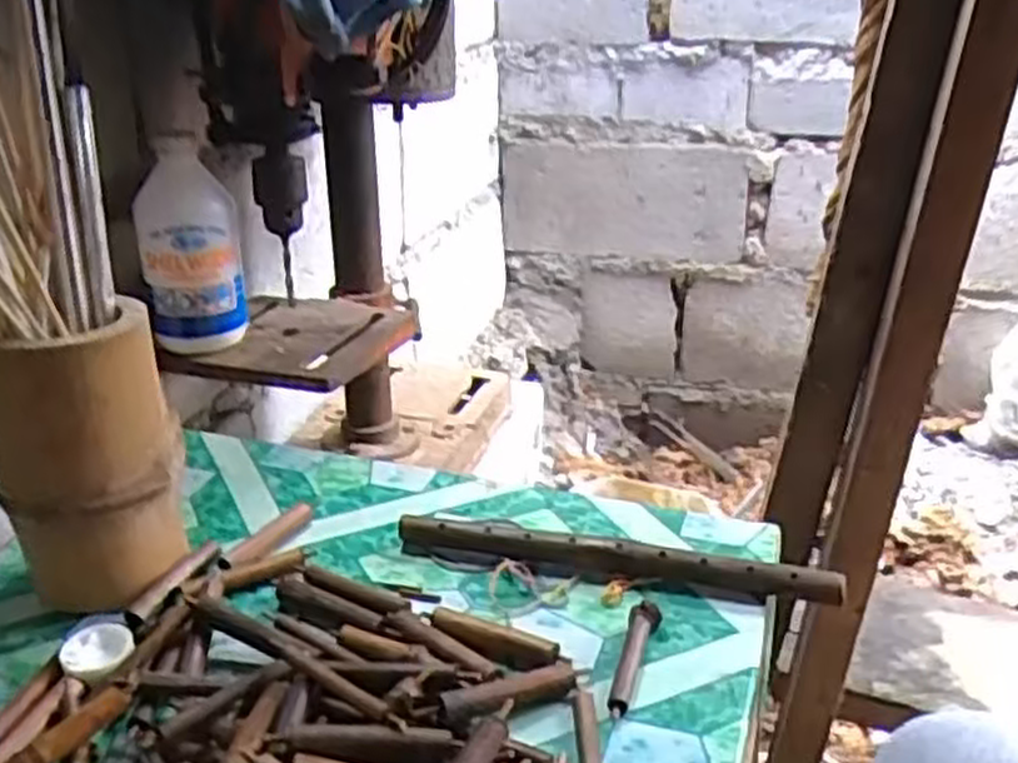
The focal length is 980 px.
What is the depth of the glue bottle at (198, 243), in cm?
77.7
